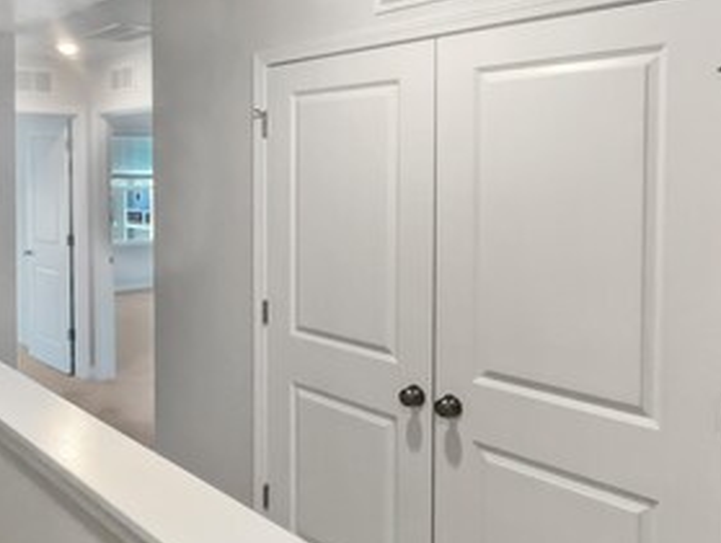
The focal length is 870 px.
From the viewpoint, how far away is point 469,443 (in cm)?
245

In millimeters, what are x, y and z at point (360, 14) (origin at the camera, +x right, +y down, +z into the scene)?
(-20, -747, 2694)

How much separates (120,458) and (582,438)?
1.22 m

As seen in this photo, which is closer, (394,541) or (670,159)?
(670,159)

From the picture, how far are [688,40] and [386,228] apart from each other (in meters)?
0.92

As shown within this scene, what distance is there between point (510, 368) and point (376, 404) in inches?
19.3

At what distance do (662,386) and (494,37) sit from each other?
3.10 feet

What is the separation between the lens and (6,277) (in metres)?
4.15

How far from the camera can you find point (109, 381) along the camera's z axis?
6.33 m

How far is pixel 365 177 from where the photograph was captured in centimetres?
268

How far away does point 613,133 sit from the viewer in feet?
7.03

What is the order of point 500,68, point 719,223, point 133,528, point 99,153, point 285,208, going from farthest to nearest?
1. point 99,153
2. point 285,208
3. point 500,68
4. point 719,223
5. point 133,528

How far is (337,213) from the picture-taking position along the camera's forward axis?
276 centimetres

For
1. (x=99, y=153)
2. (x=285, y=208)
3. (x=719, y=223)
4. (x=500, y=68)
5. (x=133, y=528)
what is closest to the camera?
(x=133, y=528)

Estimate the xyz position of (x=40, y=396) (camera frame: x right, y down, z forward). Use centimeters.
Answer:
(-69, 27, 179)

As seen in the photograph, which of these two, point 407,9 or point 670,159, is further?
point 407,9

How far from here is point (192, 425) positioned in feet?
10.9

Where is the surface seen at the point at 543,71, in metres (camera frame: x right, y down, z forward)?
(0.41, -0.47, 2.27)

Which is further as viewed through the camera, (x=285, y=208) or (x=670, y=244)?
(x=285, y=208)

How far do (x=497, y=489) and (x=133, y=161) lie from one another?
709 cm

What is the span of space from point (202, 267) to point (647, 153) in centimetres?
169

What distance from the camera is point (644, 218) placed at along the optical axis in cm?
210

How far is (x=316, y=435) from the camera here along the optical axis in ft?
9.36
